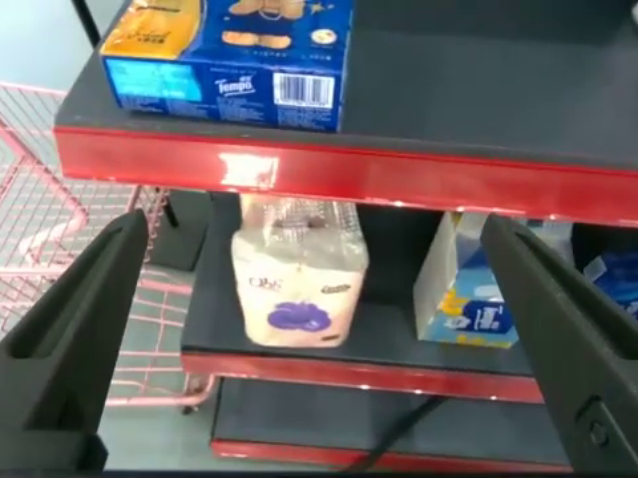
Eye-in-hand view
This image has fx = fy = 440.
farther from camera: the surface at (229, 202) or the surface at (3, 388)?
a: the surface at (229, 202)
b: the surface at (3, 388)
a
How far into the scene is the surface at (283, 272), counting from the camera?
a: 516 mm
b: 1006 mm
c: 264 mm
a
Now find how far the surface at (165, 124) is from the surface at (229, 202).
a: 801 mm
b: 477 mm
b
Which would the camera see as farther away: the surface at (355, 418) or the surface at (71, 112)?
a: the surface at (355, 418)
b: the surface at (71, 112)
a
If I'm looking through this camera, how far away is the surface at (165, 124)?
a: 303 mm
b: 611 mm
a
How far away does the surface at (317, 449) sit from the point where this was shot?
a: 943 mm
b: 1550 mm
a
